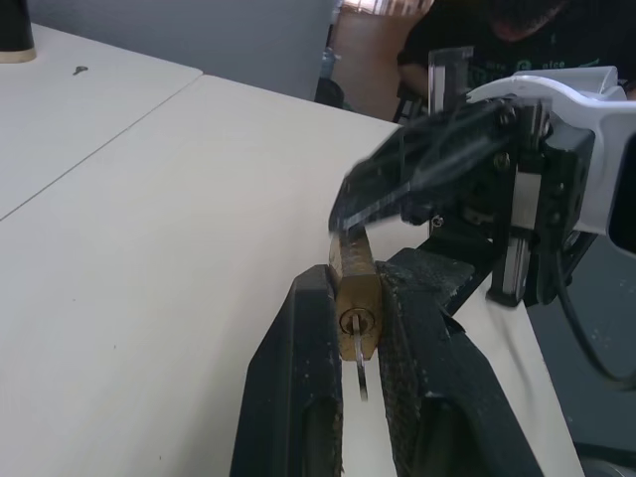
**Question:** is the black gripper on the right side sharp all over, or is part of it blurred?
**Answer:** part of it is blurred

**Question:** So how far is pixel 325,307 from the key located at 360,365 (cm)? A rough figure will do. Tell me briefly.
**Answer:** I get 2 cm.

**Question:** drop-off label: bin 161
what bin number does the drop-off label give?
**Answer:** the label says bin 161.

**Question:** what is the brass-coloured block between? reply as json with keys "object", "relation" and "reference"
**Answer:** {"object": "brass-coloured block", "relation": "between", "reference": "black gripper fingers"}

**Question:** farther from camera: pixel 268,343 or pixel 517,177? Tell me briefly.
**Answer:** That would be pixel 517,177.

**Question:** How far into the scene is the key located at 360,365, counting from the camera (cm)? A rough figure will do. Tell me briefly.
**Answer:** The key located at 360,365 sits about 9 cm away.

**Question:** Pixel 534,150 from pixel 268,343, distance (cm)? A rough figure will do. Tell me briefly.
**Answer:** I'd say 10 cm.

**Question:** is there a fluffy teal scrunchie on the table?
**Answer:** no, there isn't

